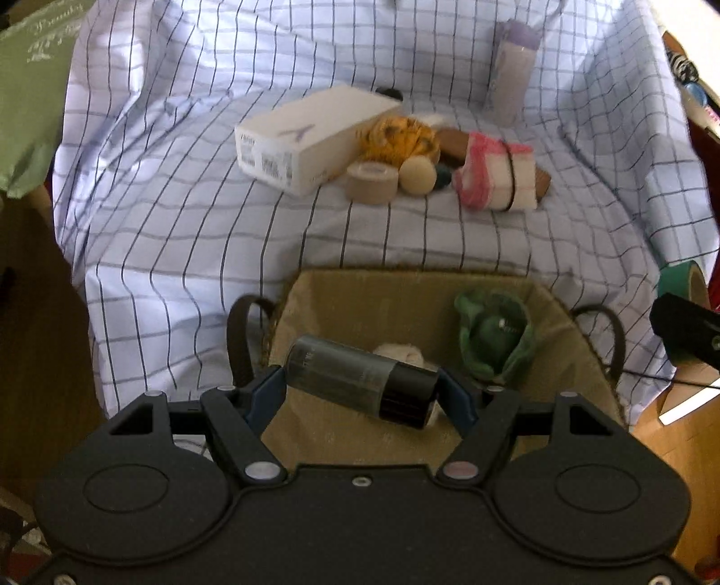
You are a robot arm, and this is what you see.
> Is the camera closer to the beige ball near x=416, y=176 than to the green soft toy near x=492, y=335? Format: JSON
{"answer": false}
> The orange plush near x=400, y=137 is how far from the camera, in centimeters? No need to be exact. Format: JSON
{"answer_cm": 31}
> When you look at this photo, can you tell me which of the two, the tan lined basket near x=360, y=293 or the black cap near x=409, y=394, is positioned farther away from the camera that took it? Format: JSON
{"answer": "tan lined basket"}
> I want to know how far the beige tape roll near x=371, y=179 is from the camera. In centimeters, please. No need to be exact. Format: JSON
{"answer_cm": 28}
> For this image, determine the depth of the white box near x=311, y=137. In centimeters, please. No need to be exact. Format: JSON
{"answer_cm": 28}
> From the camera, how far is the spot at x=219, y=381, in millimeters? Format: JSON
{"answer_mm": 254}
